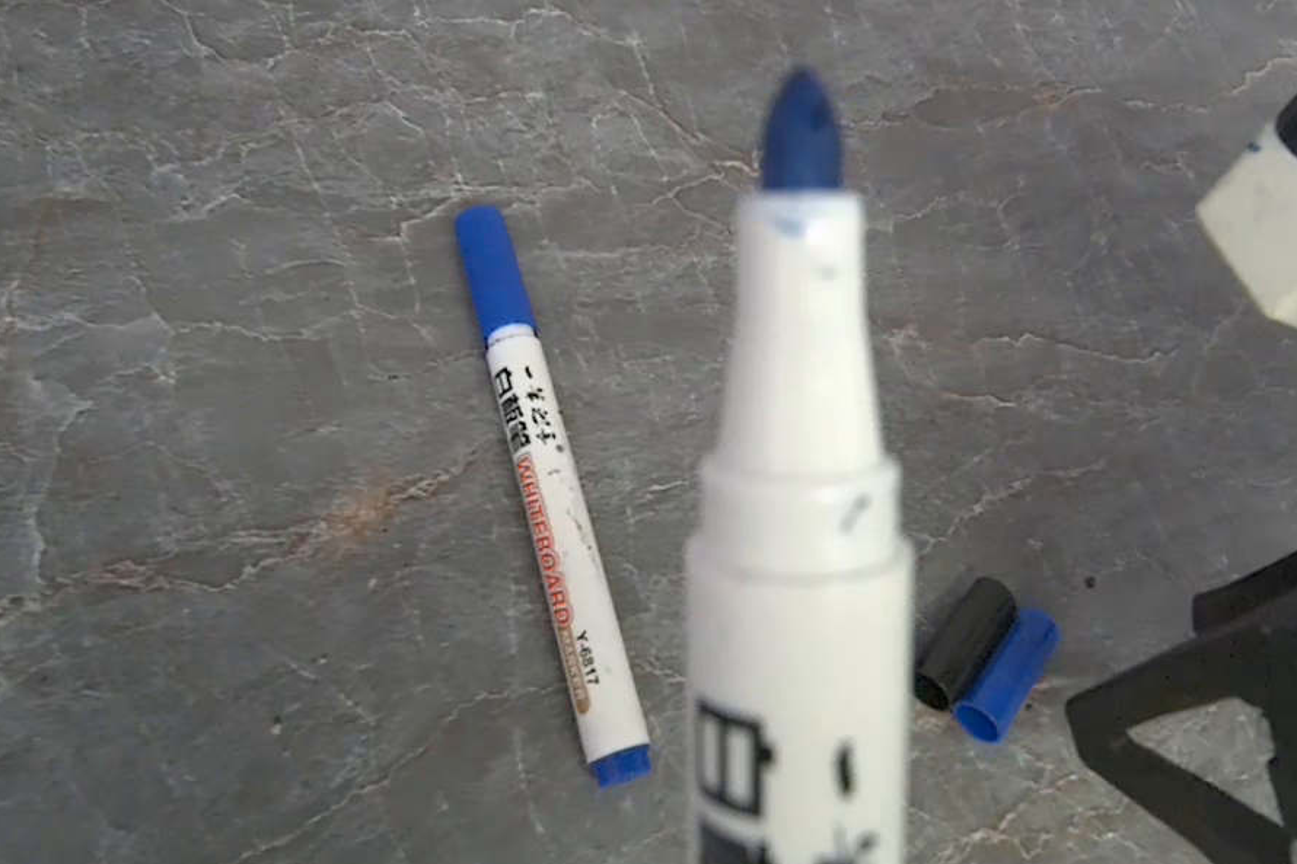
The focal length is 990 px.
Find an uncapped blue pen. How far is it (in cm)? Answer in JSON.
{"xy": [800, 586], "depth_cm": 5.3}
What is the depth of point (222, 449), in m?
0.22
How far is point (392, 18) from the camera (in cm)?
28.2
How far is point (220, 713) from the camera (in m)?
0.20
